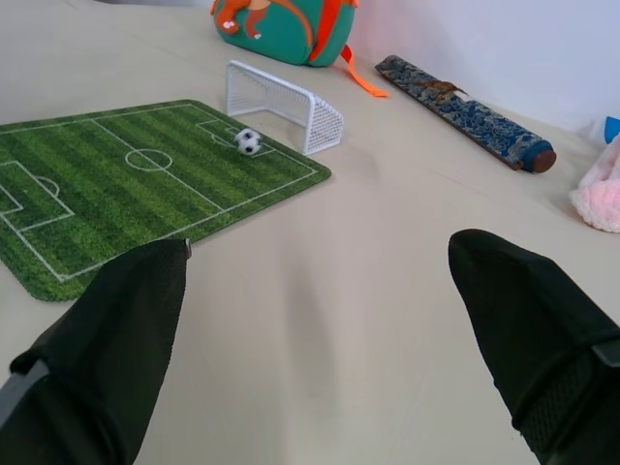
- distance from camera to point (497,187): 14.5 inches.
- distance from camera to point (285,288): 8.0 inches.
- distance from camera to point (248,68): 14.4 inches.
- distance from camera to point (272,370): 6.4 inches.
- distance from camera to point (224,361): 6.4 inches.
